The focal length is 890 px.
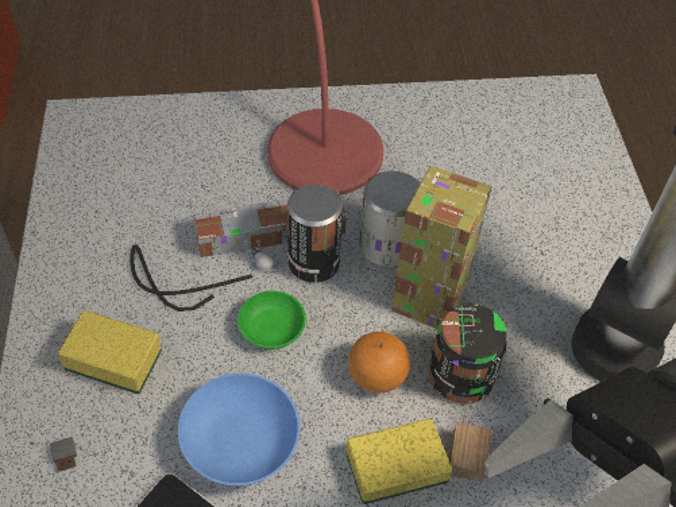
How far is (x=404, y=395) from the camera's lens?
1043mm

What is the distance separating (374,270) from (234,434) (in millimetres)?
288

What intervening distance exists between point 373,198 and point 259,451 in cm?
32.6

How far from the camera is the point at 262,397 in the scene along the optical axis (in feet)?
3.34

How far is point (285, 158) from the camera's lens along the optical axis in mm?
1241

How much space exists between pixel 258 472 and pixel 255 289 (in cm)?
25.0

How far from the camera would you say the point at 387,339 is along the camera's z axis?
1015 millimetres

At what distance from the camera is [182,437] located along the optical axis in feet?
3.17

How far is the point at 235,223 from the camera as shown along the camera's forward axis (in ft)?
3.74

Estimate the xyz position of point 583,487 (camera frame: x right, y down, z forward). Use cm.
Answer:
(26.2, 25.0, 98.5)

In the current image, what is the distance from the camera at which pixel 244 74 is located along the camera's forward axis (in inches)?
106.70

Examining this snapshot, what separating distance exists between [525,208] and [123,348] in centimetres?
56.6

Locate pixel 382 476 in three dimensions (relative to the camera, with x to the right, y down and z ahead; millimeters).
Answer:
(46, 234, 948)

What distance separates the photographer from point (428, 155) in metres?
1.28

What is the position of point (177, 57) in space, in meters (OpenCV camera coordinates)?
(-0.504, -0.618, 2.752)

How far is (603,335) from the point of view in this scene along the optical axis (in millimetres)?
1042
